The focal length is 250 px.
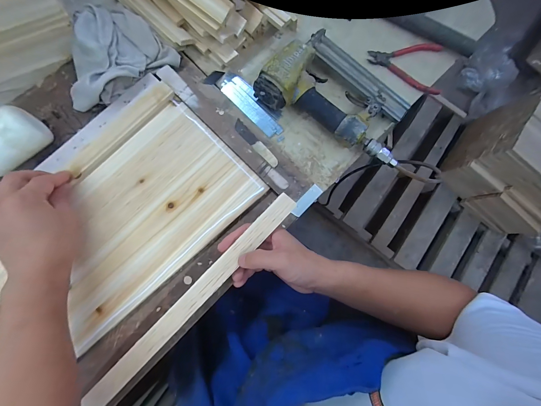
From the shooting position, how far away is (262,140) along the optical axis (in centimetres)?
42.0

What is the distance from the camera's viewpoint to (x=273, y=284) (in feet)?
1.489

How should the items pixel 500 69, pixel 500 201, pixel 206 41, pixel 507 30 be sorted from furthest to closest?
pixel 507 30, pixel 500 69, pixel 500 201, pixel 206 41

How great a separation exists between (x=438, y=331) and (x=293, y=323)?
8.40 inches

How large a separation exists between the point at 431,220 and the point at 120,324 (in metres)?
1.144

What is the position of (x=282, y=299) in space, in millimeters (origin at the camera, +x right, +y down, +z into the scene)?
(22, 173, 445)

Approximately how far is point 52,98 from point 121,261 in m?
0.289

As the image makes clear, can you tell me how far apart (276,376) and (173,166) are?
0.335 metres

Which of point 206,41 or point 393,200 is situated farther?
point 393,200

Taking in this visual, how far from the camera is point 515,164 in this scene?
2.702 feet

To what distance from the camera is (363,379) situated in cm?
22.7

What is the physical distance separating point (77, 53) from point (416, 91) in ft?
1.888

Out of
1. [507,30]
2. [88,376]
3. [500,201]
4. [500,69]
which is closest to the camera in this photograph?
[88,376]

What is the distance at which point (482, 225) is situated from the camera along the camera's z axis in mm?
1069

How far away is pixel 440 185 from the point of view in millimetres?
1071

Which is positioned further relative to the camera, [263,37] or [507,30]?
[507,30]

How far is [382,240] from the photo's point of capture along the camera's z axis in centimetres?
102.2

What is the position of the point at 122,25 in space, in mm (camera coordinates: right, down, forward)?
(-237, -284, 395)

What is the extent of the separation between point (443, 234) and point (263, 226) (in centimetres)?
107.2

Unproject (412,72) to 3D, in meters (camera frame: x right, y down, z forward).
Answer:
(0.264, -0.243, 0.459)

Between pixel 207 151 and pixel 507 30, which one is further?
pixel 507 30

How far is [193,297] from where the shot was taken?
1.076 feet

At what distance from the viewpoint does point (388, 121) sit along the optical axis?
0.453m
